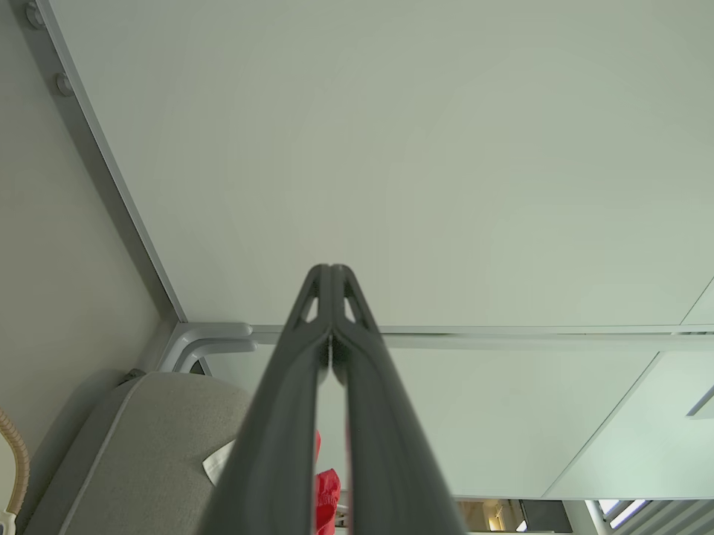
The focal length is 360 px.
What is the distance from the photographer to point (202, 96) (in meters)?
0.566

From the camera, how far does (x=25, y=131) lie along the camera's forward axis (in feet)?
1.744

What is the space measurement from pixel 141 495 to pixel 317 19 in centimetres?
76.3

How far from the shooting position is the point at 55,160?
59.4cm

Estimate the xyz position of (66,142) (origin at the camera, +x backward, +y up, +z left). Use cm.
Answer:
(-62.0, 23.9, 54.5)

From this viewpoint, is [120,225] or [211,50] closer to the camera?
[211,50]

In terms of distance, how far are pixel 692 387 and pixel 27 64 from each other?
1525 millimetres

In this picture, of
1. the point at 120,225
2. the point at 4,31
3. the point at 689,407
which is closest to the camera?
the point at 4,31

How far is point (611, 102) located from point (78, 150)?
925 millimetres

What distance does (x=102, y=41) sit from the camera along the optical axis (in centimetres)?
50.9

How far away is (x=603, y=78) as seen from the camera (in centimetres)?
54.6

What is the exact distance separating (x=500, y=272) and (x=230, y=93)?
1.968ft

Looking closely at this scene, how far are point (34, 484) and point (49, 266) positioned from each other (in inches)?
14.26

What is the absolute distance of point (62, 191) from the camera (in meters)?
0.608

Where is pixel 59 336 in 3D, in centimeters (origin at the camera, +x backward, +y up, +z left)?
(-57.6, -12.3, 52.9)

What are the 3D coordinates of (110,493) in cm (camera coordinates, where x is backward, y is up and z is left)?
(-50.1, -35.8, 38.6)

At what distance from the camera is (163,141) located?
1.975 ft

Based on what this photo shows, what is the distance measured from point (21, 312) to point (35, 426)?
0.617 feet

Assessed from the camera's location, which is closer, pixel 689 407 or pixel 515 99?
pixel 515 99

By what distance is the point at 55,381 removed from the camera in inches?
21.91

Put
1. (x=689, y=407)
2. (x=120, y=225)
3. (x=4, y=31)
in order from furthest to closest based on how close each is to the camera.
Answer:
(x=689, y=407) > (x=120, y=225) > (x=4, y=31)

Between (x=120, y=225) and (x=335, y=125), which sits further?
(x=120, y=225)

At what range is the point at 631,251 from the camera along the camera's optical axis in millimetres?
702
